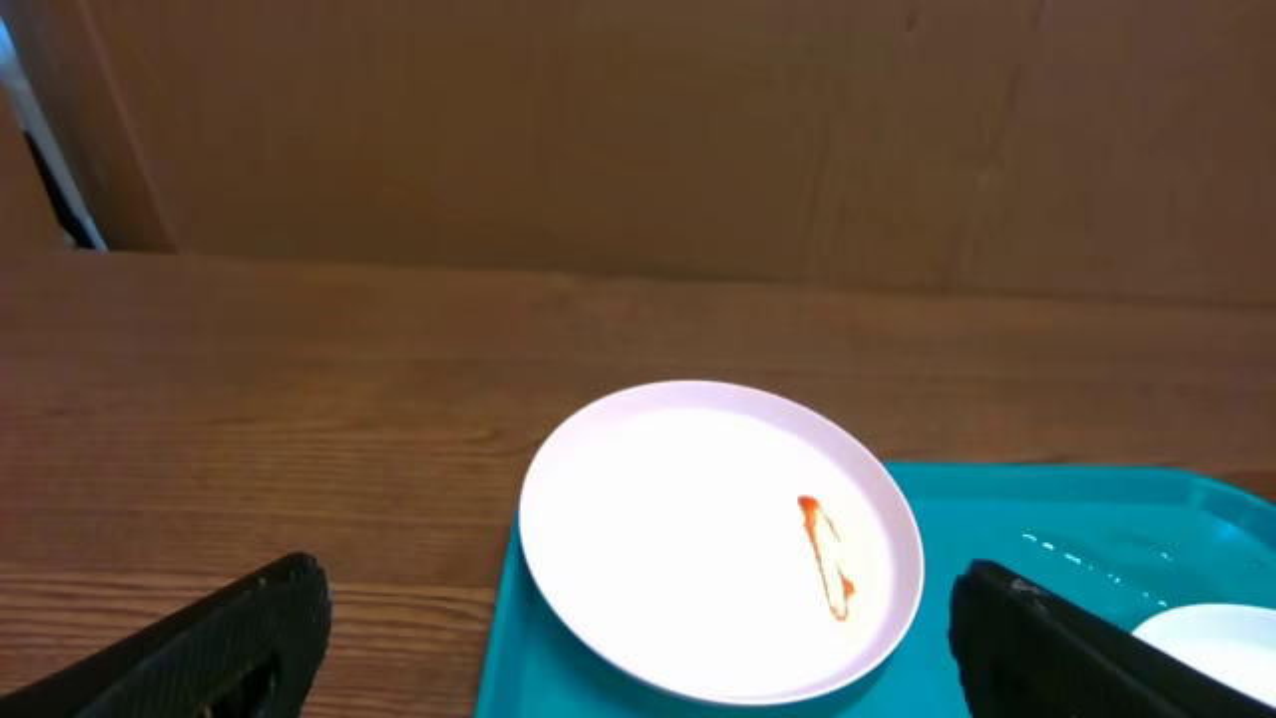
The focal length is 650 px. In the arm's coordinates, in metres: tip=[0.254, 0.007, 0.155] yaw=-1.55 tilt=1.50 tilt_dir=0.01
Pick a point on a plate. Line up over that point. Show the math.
Plate: at (720, 535)
Spot straight below the gripper: below the picture
Offset right in the picture ≈ 0.049 m
Offset up in the picture ≈ 0.167 m
Picture right, in the arm's axes = (cos(yaw), sin(yaw)) = (cos(-1.55), sin(-1.55)) = (0.021, -1.000)
Picture up, in the arm's axes = (-sin(yaw), cos(yaw)) = (1.000, 0.021)
Move = offset right * picture right + offset up * picture up = 0.049 * (0.021, -1.000) + 0.167 * (1.000, 0.021) = (0.168, -0.045) m
New position = tip + move = (0.254, 0.007) + (0.168, -0.045) = (0.422, -0.038) m
Distance to move = sqrt(0.168^2 + (-0.045)^2) = 0.174 m
Lined up before moving (within 0.02 m)? 0.174 >= 0.02, so no
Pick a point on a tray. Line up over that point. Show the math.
Tray: at (1145, 541)
Spot straight below the gripper: below the picture
Offset right in the picture ≈ 0.277 m
Offset up in the picture ≈ 0.179 m
Picture right, in the arm's axes = (cos(yaw), sin(yaw)) = (cos(-1.55), sin(-1.55)) = (0.021, -1.000)
Picture up, in the arm's axes = (-sin(yaw), cos(yaw)) = (1.000, 0.021)
Move = offset right * picture right + offset up * picture up = 0.277 * (0.021, -1.000) + 0.179 * (1.000, 0.021) = (0.185, -0.273) m
New position = tip + move = (0.254, 0.007) + (0.185, -0.273) = (0.439, -0.266) m
Distance to move = sqrt(0.185^2 + (-0.273)^2) = 0.330 m
Lined up before moving (within 0.02 m)? 0.330 >= 0.02, so no
